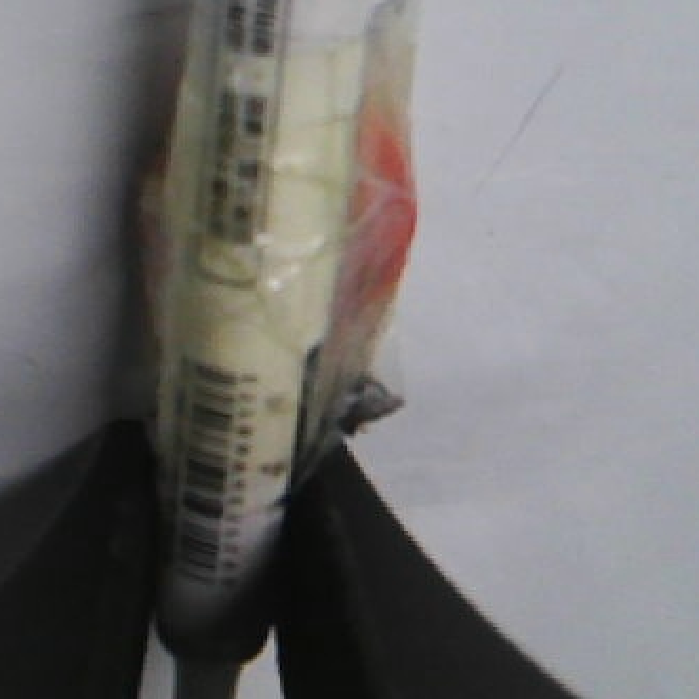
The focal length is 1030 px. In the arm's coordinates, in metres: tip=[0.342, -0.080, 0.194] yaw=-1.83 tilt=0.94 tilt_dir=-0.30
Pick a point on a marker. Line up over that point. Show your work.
Marker: at (257, 186)
Going straight down, the gripper lands at: (220, 501)
Gap right in the picture ~ -0.002 m
Gap up in the picture ~ 0.014 m
Picture right, in the arm's axes = (cos(yaw), sin(yaw)) = (cos(-1.83), sin(-1.83)) = (-0.256, -0.967)
Picture up, in the arm's axes = (-sin(yaw), cos(yaw)) = (0.967, -0.256)
Move = gap right * picture right + gap up * picture up = -0.002 * (-0.256, -0.967) + 0.014 * (0.967, -0.256) = (0.014, -0.002) m
Goal = tip + move = (0.342, -0.080) + (0.014, -0.002) = (0.356, -0.082) m
Distance to move = sqrt(0.014**2 + (-0.002)**2) = 0.014 m
Lined up before the move (within 0.02 m)? 0.014 < 0.02, so yes
